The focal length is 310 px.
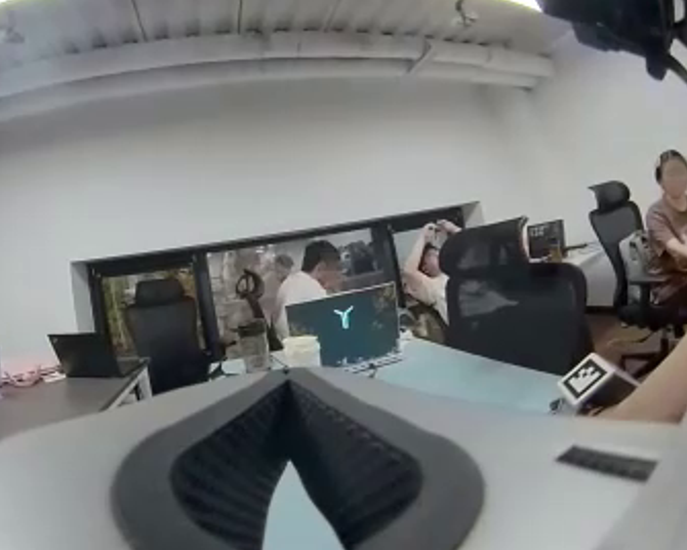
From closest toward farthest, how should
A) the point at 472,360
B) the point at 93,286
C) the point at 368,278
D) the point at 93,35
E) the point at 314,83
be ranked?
the point at 472,360 → the point at 93,35 → the point at 93,286 → the point at 314,83 → the point at 368,278

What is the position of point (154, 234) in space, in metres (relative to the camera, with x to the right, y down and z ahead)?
(-1.267, -0.242, 1.825)

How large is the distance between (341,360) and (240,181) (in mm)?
1570

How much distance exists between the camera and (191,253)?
2.090 meters

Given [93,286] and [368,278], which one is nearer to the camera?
[93,286]

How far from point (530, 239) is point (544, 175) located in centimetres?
81.1

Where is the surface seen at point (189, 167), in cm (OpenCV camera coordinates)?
(-106.4, -74.6, 188.8)

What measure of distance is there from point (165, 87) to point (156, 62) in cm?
21.1

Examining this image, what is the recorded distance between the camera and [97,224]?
5.431 ft

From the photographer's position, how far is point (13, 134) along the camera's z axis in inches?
51.74

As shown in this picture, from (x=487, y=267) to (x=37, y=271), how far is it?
251.3cm

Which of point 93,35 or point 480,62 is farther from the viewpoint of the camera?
point 480,62

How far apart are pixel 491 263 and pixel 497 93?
2917 mm

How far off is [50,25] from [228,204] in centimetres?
174.1

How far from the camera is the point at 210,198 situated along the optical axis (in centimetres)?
195.9

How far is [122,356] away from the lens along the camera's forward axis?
200.2 cm

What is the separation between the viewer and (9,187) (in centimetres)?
134.3

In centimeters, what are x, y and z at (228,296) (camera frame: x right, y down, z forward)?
(-84.3, 17.9, 221.4)

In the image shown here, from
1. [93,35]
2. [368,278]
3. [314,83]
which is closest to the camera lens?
[93,35]

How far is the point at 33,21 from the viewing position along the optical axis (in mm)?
848

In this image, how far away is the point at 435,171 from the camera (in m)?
2.614

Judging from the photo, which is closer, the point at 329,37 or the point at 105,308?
the point at 329,37

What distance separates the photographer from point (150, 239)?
1816 millimetres
